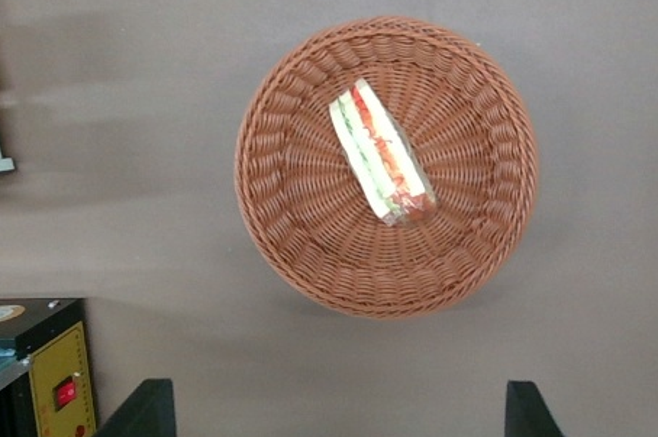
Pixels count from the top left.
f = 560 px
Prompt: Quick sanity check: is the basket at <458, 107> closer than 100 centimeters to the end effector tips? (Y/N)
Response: Y.

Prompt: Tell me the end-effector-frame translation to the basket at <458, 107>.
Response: Right: 8.8 centimeters; up: 8.5 centimeters; forward: 43.0 centimeters.

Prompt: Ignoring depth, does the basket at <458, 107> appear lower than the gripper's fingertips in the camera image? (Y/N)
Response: N.

